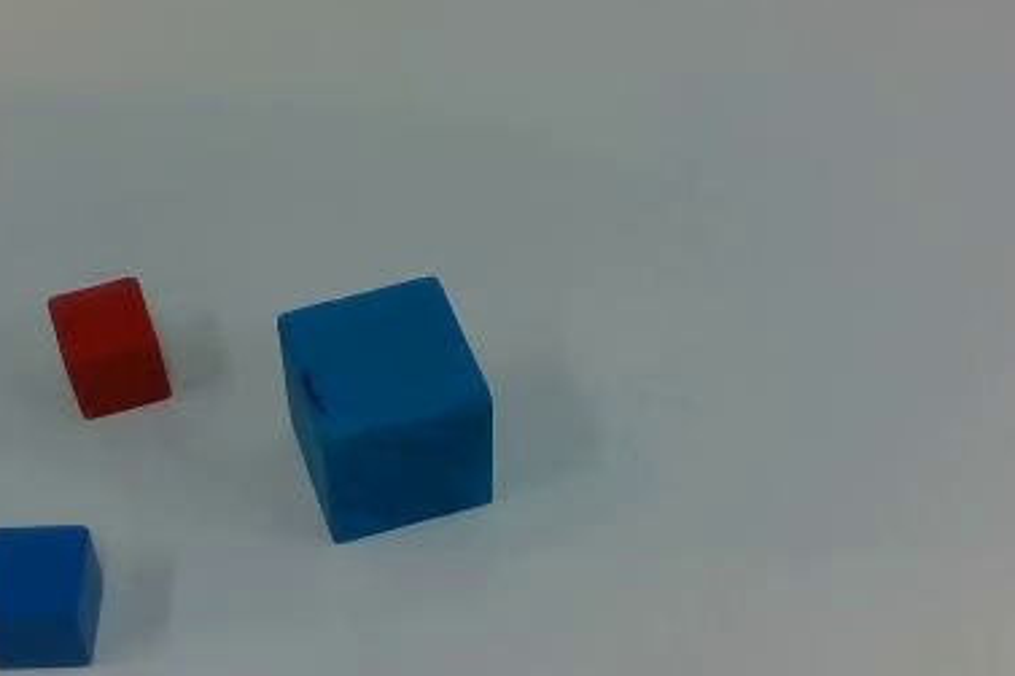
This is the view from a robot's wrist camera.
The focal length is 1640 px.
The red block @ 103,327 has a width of 2.7 cm.
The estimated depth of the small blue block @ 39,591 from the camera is 43.6 cm.
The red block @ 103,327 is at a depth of 49.7 cm.
